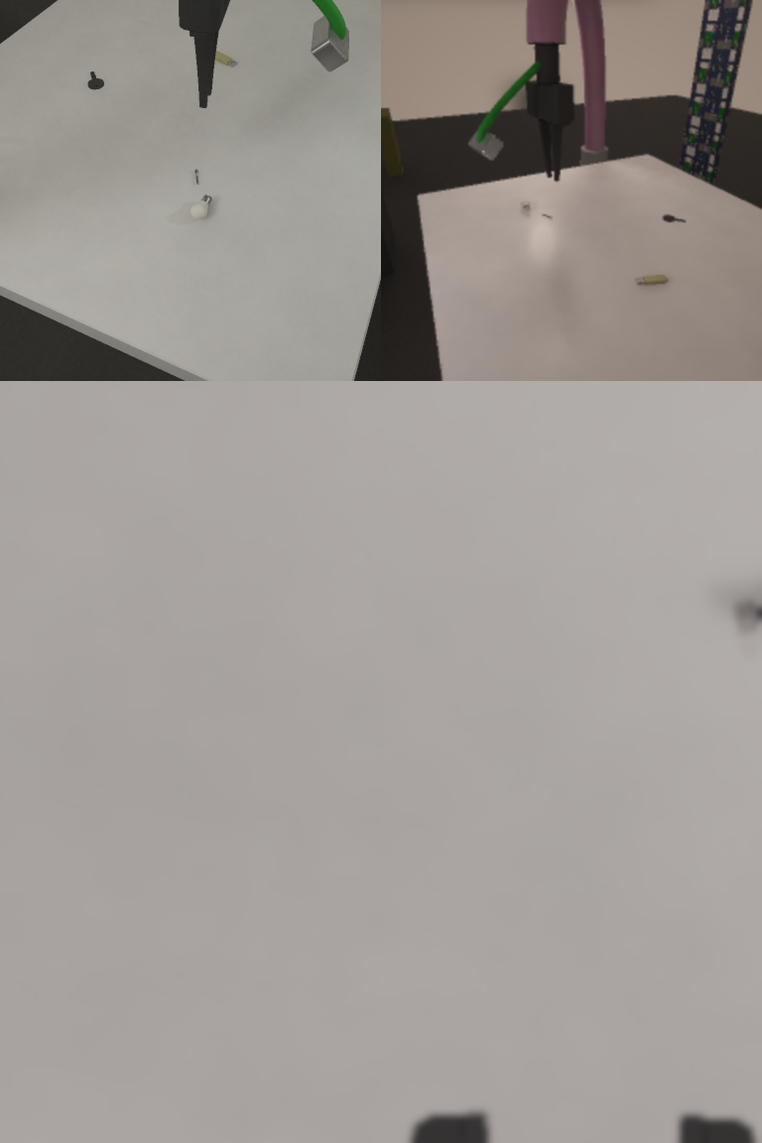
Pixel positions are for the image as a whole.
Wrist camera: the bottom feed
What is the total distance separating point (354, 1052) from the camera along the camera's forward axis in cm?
30.1

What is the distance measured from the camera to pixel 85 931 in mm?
286

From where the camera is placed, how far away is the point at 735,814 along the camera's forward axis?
9.74 inches

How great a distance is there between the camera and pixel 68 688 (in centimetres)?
24.8

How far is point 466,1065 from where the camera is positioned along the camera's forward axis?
0.984ft

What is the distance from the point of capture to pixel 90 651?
0.242 meters

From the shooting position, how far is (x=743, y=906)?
0.261 m

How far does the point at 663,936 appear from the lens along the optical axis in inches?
10.57
